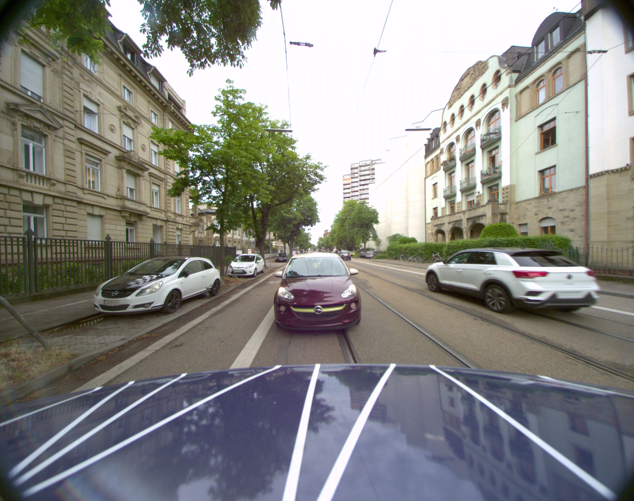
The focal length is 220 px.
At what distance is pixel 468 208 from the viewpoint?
24.7 m

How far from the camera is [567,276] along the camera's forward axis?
3841 mm

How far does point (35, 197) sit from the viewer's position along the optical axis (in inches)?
452

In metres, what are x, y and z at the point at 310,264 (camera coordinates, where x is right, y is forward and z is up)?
(-0.19, 5.38, -0.28)

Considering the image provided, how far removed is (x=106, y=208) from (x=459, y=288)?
21.3 metres

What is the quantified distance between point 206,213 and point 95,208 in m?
21.9

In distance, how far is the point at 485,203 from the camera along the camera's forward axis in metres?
21.9

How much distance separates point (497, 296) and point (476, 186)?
75.5ft

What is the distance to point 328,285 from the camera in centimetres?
444

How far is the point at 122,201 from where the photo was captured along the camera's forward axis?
1673 centimetres

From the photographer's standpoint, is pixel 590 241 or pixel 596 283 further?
pixel 590 241

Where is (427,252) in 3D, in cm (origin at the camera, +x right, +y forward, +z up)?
(1092, 2222, 2)

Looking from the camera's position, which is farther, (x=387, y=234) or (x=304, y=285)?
(x=387, y=234)

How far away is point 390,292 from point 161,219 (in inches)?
876

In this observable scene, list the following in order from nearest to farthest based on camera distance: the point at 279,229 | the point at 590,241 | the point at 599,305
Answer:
the point at 599,305 → the point at 590,241 → the point at 279,229

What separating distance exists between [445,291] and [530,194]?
17.9 metres

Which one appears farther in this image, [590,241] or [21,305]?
[590,241]

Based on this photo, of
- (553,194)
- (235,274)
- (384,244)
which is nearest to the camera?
(235,274)

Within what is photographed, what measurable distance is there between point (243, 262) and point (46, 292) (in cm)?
933

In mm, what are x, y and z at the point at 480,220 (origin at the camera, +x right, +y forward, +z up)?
(14877, 20481, 2958)

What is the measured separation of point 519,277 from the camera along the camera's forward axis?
4569 millimetres

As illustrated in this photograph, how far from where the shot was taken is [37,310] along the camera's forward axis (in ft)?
20.6

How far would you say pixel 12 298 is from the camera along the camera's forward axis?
668 centimetres
